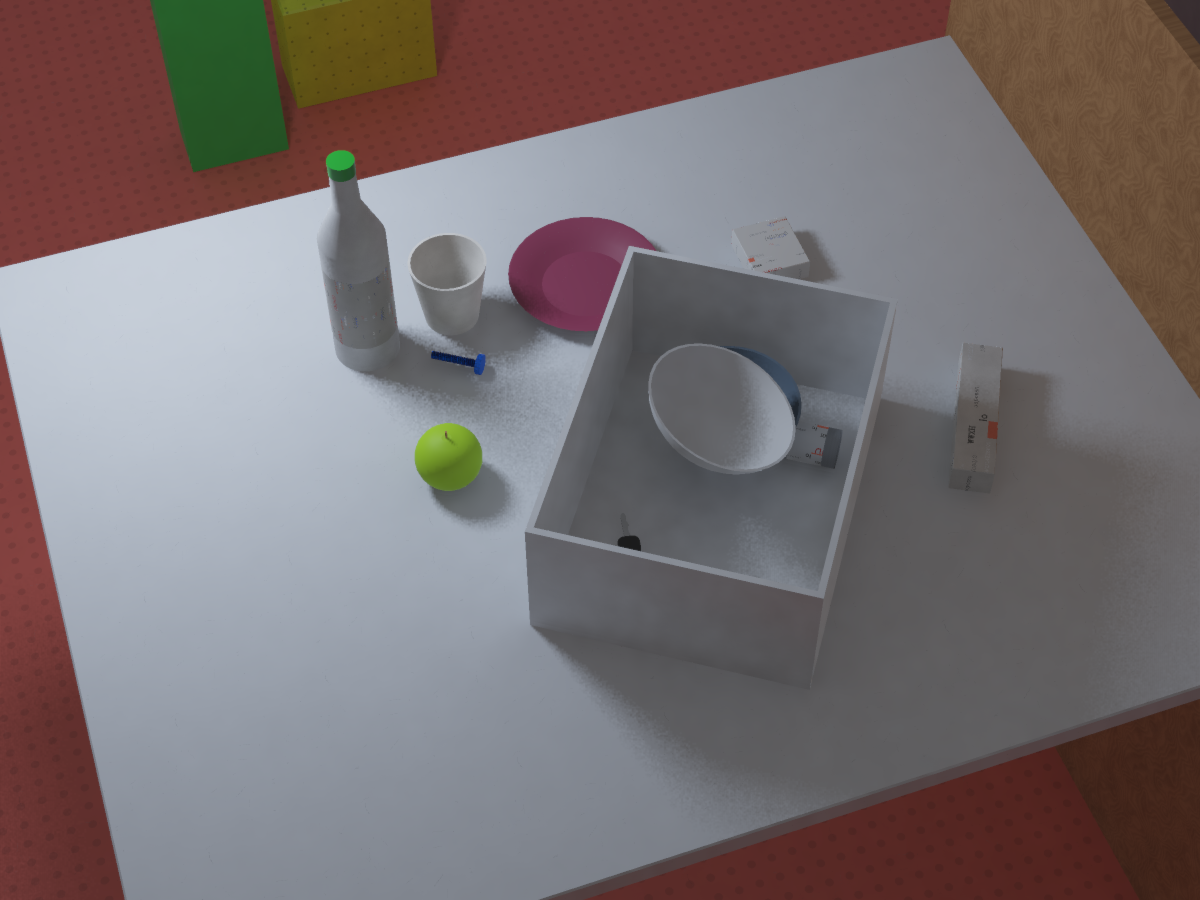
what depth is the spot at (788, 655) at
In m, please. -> 2.02
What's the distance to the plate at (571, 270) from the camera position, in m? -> 2.41
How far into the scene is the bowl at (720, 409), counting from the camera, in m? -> 2.18
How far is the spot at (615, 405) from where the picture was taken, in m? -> 2.29
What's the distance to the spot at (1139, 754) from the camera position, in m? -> 2.71
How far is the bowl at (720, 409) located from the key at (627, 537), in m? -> 0.17
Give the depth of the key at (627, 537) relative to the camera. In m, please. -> 2.17
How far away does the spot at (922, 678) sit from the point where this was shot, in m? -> 2.07
